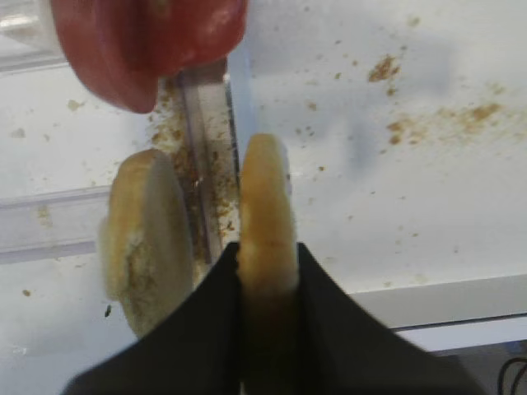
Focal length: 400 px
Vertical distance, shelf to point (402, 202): 0.0 cm
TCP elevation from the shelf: 10.3 cm
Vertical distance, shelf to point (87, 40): 7.1 cm
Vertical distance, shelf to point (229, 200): 0.0 cm
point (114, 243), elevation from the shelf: 8.2 cm
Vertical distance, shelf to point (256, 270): 13.0 cm
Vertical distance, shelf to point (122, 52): 6.2 cm
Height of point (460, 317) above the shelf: 2.0 cm
